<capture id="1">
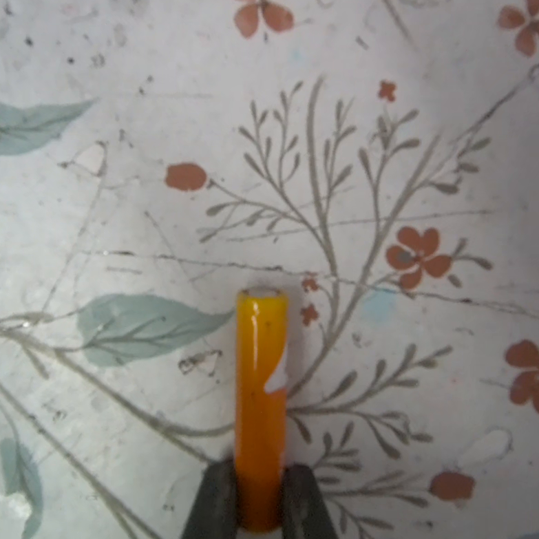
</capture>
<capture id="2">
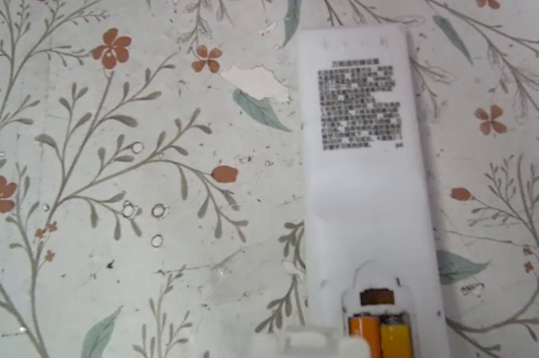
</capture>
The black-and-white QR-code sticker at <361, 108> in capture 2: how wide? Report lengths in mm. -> 31 mm
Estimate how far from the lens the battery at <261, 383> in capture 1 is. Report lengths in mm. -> 88 mm
